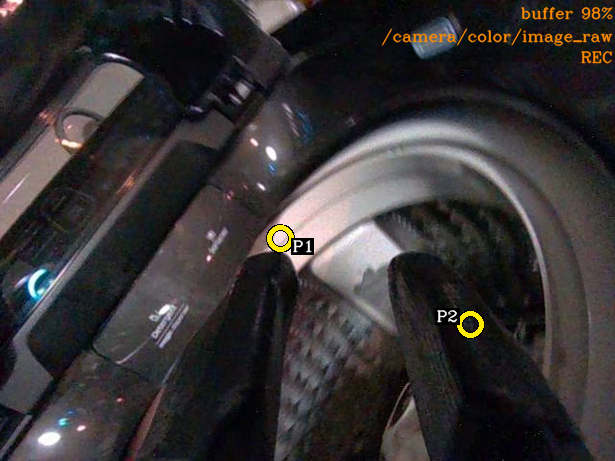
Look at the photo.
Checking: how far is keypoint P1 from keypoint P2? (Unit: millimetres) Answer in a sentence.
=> The estimated distance from keypoint P2 to keypoint P1 is 452 millimeters.
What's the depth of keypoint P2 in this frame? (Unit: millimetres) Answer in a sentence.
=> In this image, the depth of keypoint P2 is roughly 68 millimeters.
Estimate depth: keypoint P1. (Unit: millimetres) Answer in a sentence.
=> Keypoint P1 lies at roughly 515 millimeters from the camera.
